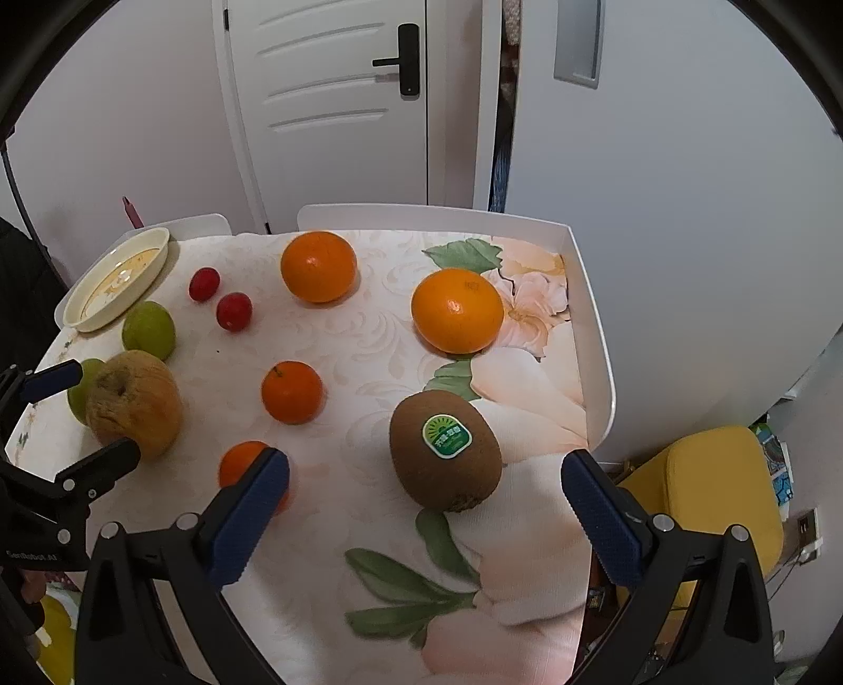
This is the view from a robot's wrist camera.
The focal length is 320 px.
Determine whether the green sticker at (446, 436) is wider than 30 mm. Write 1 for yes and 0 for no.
0
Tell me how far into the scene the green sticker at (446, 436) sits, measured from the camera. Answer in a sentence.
The green sticker at (446, 436) has a depth from the camera of 134 mm.
